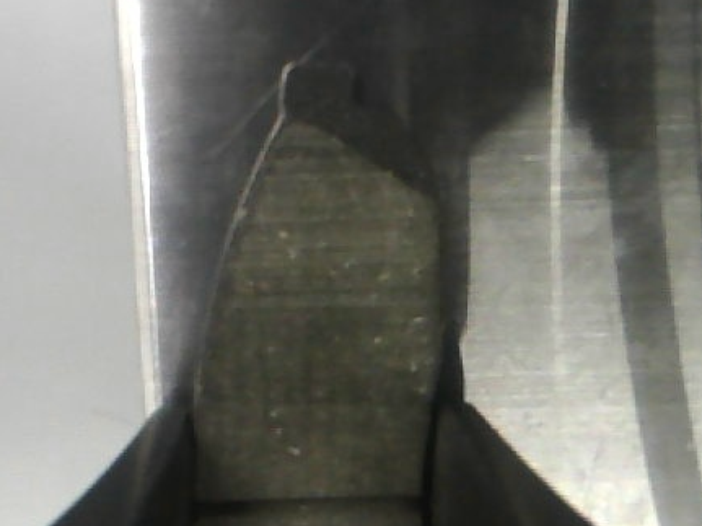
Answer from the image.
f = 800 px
<question>closer to camera: the spot at (346,186) or the spot at (465,323)?</question>
<answer>the spot at (346,186)</answer>
<question>Between the spot at (517,23) and the spot at (465,323), how far is it? Report lengths in cm.</question>
<answer>4.5 centimeters</answer>
<question>What's the z-distance of the spot at (572,228) from the camera? Report lengths in cm.</question>
<answer>12.5 centimeters</answer>
<question>How far off is the spot at (430,359) from whoever took this picture? Report lengths in cm.</question>
<answer>10.6 centimeters</answer>
<question>Please give distance of the spot at (346,186) from the spot at (518,279). Report lengths in cm.</question>
<answer>3.7 centimeters</answer>
<question>For this image, determine the depth of the spot at (145,303). Report lengths in cm.</question>
<answer>12.0 centimeters</answer>
<question>Give me the depth of the spot at (517,23). Report lengths in cm.</question>
<answer>11.7 centimeters</answer>
<question>Estimate the camera's range to the spot at (518,279). Report lengths in cm.</question>
<answer>12.5 centimeters</answer>
